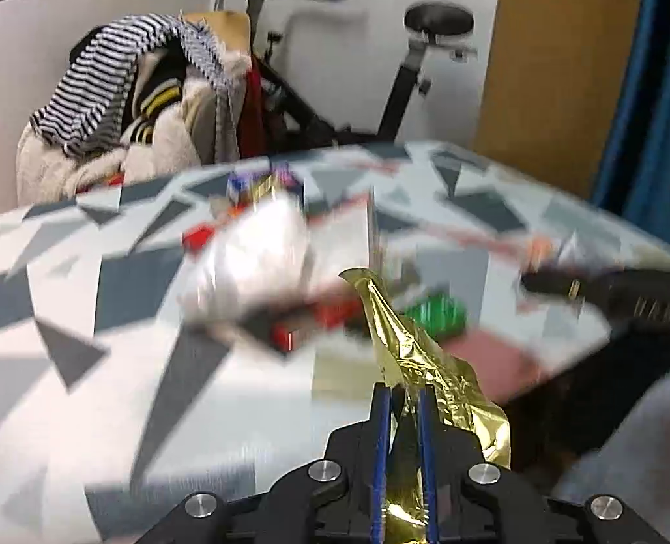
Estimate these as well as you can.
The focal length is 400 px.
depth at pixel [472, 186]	61 cm.
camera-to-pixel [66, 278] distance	39 cm.
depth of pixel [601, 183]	71 cm.
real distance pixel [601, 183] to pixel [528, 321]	59 cm.
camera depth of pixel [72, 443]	22 cm.
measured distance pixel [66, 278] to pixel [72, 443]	24 cm.
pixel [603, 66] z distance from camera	60 cm.
